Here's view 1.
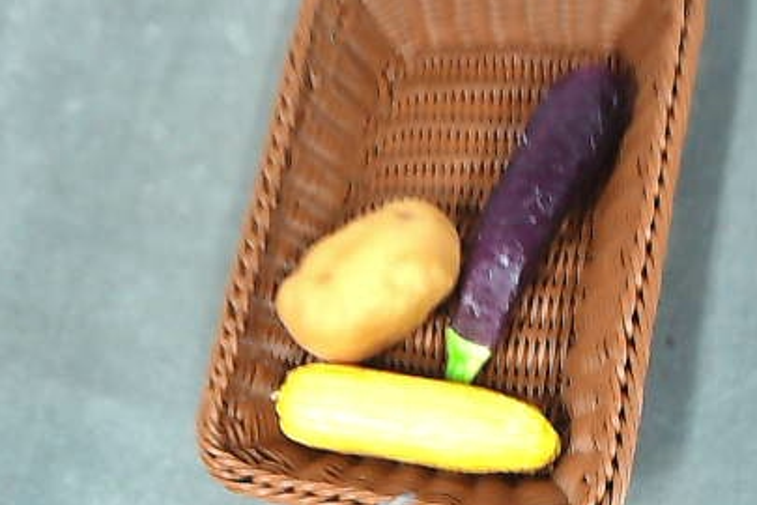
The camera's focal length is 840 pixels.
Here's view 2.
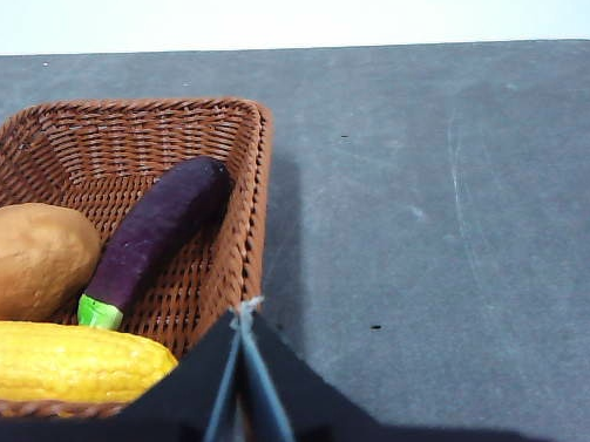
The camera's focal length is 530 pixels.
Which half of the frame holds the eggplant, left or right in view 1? right
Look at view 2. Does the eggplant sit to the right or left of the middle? left
